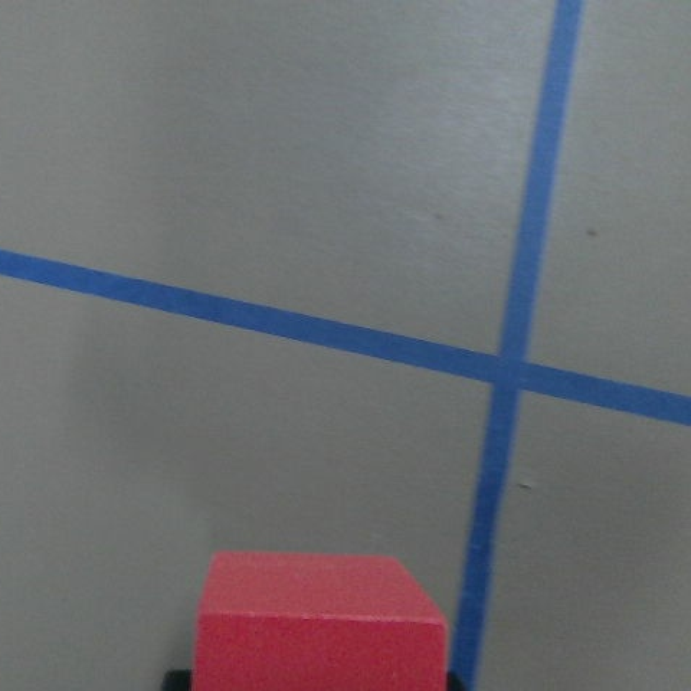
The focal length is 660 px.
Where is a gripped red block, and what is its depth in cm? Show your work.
Pixel: (288, 622)
Edge pixels: (197, 621), (444, 621)
Size in pixels = 444 - 197 = 247 px
Physical size ~ 5.0 cm
Distance from the camera = focal length * physical size / size in pixels = 660 * 5.0 / 247 = 13.4 cm
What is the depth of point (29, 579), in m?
0.248
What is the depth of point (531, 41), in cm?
25.4
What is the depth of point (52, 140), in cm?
26.9
